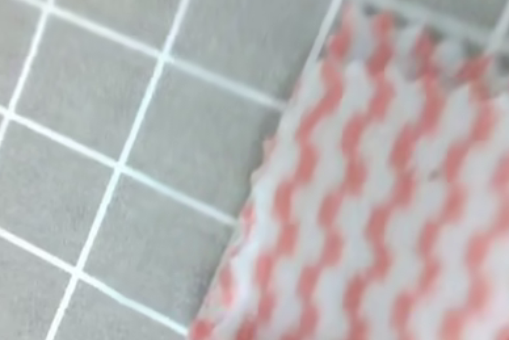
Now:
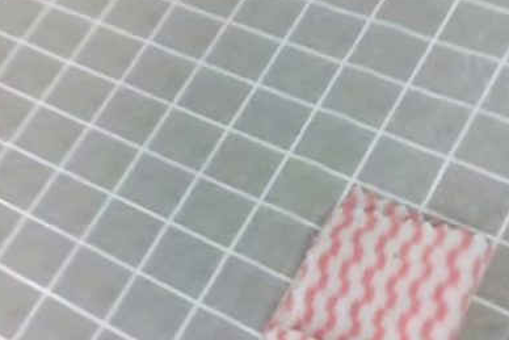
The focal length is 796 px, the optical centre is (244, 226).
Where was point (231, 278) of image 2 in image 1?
[129, 222]
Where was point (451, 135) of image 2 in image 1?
out of view
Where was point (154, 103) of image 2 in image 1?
out of view
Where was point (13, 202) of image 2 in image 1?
out of view
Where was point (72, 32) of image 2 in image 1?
out of view
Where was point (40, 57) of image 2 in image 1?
out of view
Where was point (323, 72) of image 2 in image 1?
out of view
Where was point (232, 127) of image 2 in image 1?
out of view
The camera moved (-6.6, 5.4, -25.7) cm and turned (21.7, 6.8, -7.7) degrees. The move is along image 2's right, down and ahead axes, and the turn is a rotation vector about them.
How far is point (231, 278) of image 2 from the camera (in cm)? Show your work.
In image 1: (129, 222)
Lens distortion: small
Without the rotation = (129, 222) rotated by (-21.7, -6.8, 7.7) degrees = (-2, 517)
Parallax in y = 517 - 278 = 239 px
Pixels from centre = 517 - 226 = 291 px
Depth = (focal length · move down - pixels from centre · move ahead) / parallax = (796 · 5.4 - 291 · (-25.7)) / 239 = (4298.4 - (-7478.7)) / 239 = 11777.1 / 239 = 49.3 cm
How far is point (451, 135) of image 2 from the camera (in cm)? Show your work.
In image 1: out of view, so can't triangulate
Depth by eye ≈ 50.4 cm
